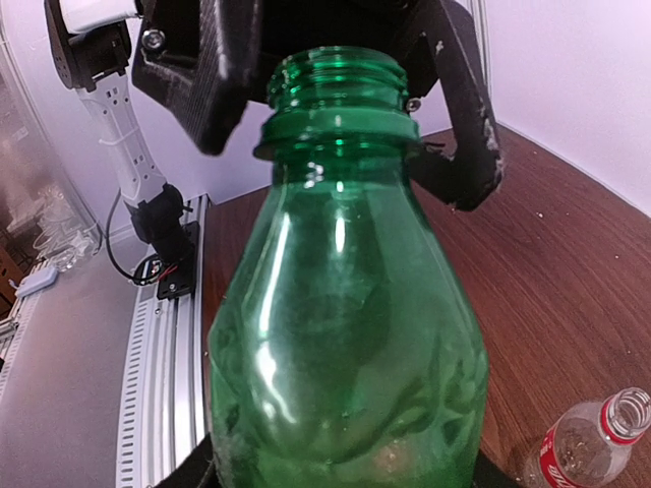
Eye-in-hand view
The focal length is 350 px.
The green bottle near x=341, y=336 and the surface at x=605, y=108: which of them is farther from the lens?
the surface at x=605, y=108

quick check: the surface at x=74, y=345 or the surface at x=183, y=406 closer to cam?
the surface at x=183, y=406

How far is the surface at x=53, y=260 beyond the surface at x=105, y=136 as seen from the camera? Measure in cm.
30.7 centimeters

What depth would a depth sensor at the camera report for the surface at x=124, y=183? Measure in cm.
43.8 centimeters

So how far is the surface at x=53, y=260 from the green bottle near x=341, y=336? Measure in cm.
95.9 centimeters

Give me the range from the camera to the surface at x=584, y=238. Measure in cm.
40.7 centimeters

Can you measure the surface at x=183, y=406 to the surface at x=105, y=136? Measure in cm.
36.0 centimeters

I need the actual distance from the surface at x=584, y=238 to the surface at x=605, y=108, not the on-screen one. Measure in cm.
25.4 centimeters

